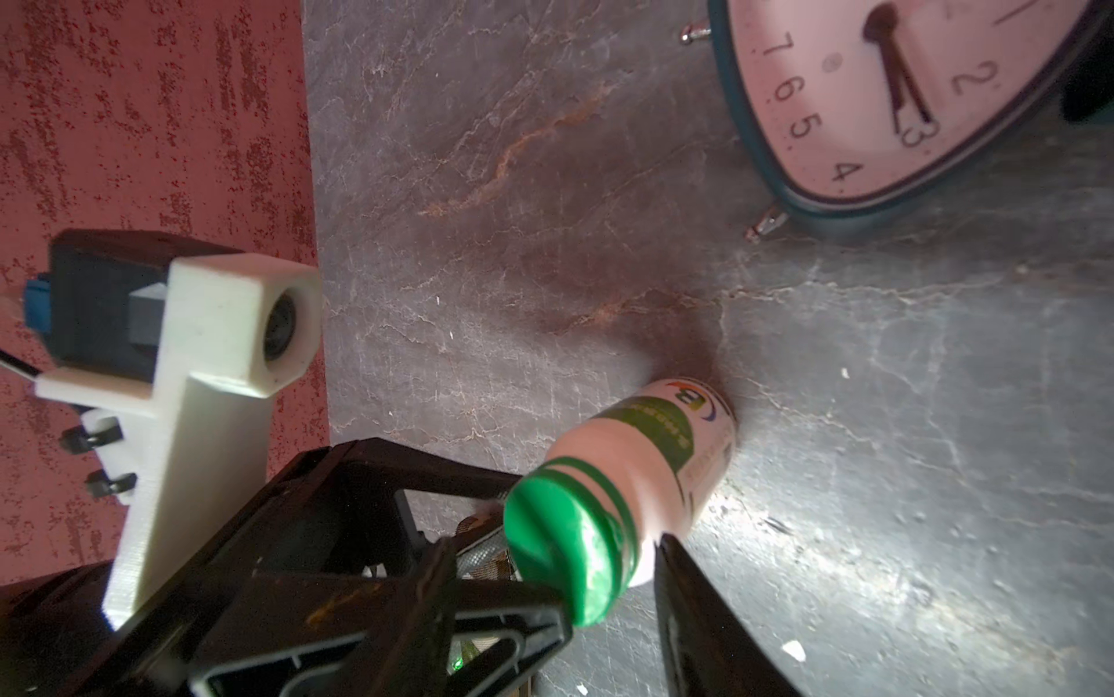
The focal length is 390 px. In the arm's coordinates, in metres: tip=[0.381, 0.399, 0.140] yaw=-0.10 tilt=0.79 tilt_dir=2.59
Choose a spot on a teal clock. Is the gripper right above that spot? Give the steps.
Teal clock: at (904, 102)
Where the gripper would land: (584, 531)
Offset right in the image ≈ 0.054 m
Offset up in the image ≈ 0.103 m
Image right, in the arm's axes = (cos(yaw), sin(yaw)) = (cos(-0.10), sin(-0.10)) = (0.995, -0.100)
Image up, in the arm's axes = (-sin(yaw), cos(yaw)) = (0.100, 0.995)
Move = offset right × image right + offset up × image up = 0.054 × (0.995, -0.100) + 0.103 × (0.100, 0.995) = (0.064, 0.097) m
New position = tip + move = (0.381, 0.399) + (0.064, 0.097) = (0.445, 0.496) m
Length of the move = √(0.064² + 0.097²) = 0.116 m
Lined up (within 0.02 m)? 0.116 ≥ 0.02, so no
